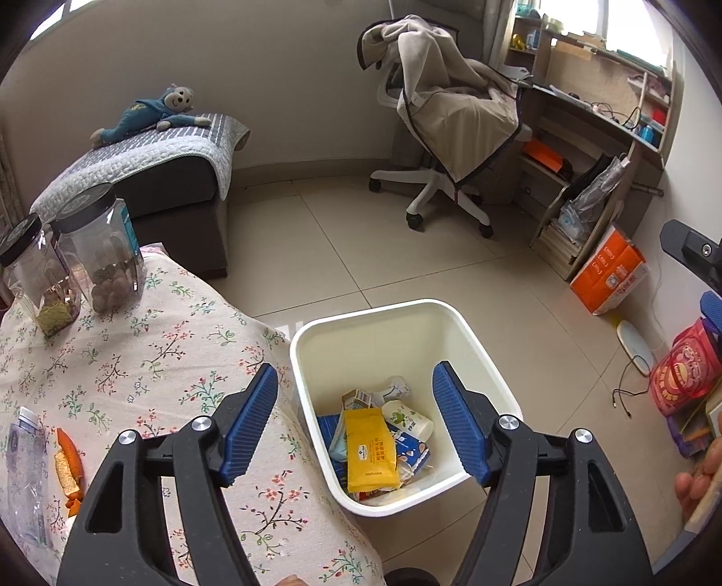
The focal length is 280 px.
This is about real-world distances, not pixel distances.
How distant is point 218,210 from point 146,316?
37.1 cm

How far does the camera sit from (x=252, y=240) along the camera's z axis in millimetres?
834

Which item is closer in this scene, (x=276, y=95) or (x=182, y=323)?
(x=182, y=323)

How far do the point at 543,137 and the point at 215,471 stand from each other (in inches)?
66.89

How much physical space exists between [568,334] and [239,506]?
0.986m

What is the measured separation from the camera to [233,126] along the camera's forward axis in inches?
29.44

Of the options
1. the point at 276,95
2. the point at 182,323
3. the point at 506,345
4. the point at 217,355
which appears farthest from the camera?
the point at 276,95

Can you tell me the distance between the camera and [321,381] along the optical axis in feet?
1.279

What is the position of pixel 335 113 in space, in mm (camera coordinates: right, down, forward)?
(-91, -819, 1033)

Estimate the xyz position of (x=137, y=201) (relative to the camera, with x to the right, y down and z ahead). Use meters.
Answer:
(-0.465, -0.207, 0.432)

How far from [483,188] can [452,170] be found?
2.102 feet

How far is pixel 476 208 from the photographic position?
39.72 inches

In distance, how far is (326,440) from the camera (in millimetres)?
411

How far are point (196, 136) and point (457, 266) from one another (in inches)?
33.19

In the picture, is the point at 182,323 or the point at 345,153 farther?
the point at 345,153

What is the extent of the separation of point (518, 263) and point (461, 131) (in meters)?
0.566

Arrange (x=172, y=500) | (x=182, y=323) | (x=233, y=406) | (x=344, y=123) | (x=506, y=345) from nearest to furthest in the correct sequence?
(x=233, y=406) < (x=172, y=500) < (x=182, y=323) < (x=506, y=345) < (x=344, y=123)

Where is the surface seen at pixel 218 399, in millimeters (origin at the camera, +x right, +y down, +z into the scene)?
(-135, 99, 238)

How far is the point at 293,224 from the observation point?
36.36 inches

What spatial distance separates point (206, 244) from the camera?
60.0 cm

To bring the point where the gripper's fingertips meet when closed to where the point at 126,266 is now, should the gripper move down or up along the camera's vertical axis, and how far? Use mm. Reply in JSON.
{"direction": "up", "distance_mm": 76}

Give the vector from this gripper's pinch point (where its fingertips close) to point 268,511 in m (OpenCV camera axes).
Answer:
(-0.072, 0.142, 0.043)

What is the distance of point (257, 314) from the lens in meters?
0.645

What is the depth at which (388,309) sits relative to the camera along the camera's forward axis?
1.129ft

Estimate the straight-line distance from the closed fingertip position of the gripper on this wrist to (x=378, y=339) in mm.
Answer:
244

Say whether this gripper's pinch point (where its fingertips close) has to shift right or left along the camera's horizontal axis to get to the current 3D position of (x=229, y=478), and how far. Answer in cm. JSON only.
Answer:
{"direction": "left", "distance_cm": 3.3}

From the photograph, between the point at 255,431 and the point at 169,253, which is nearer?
the point at 255,431
